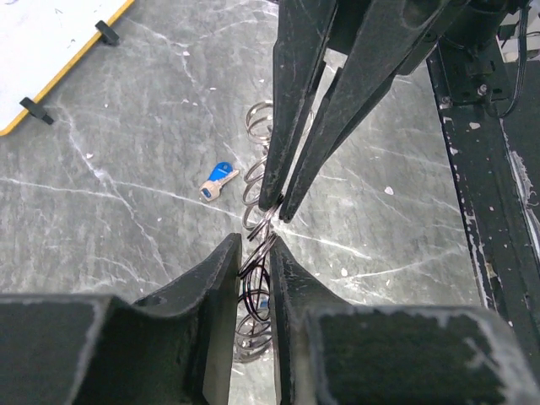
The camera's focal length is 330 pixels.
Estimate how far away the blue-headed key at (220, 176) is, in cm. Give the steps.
Physical size ≈ 5.2 cm
Endpoints: (203, 197), (231, 165)
Size in the image = √((231 - 203)² + (197 - 165)²) = 43 px
Depth = focal length · physical size / size in the image = 330 · 5.2 / 43 = 39.9 cm
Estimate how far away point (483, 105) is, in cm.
38.8
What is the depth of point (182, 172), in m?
0.415
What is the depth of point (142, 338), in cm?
4.3
